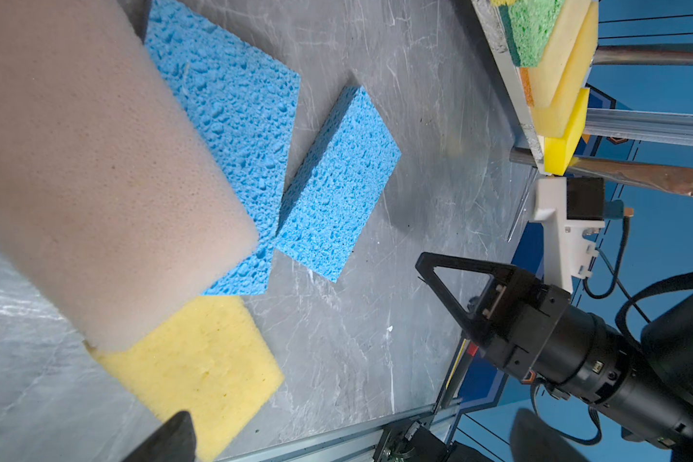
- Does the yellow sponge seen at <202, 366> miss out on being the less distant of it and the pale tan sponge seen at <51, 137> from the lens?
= yes
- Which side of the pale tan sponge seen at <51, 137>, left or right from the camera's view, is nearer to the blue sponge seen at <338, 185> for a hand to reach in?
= right
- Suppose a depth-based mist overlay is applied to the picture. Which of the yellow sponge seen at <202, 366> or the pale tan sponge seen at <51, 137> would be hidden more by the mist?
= the yellow sponge
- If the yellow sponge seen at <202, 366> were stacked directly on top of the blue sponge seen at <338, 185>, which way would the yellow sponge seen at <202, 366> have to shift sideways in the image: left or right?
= right
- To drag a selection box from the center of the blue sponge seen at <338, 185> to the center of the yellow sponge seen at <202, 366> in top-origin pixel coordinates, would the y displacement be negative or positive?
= positive
